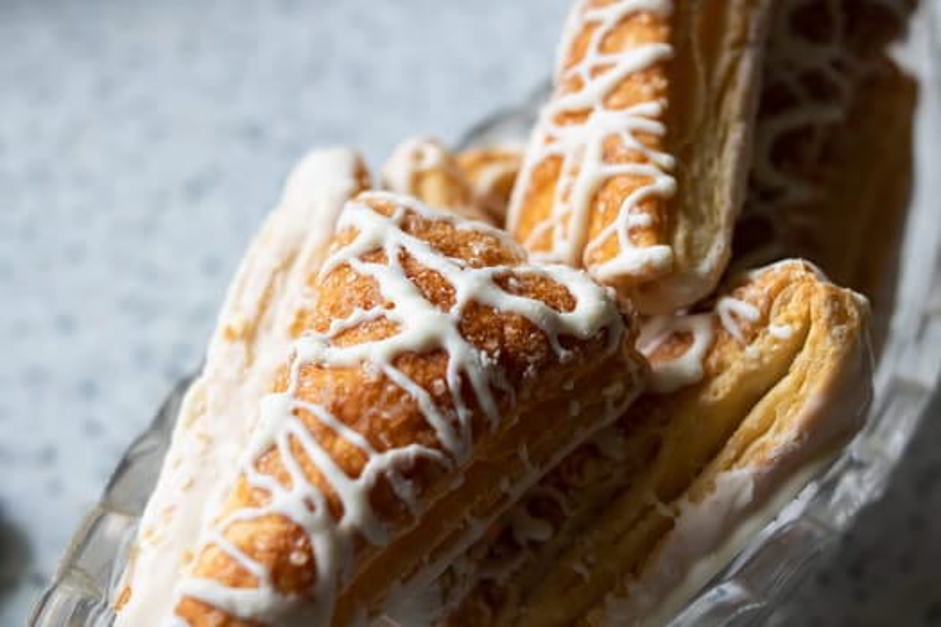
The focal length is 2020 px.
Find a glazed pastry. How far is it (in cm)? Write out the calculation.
Pixel: (432, 178)
Edges: (393, 153), (495, 223)
Size in pixels = √((495 − 393)² + (223 − 153)²) = 124 px
Real size ≈ 3.2 cm
Distance = focal length × real size ÷ size in pixels = 2020 × 3.2 ÷ 124 = 52.1 cm
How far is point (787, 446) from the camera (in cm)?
45.2
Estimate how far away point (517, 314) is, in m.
0.434
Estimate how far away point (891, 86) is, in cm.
53.7
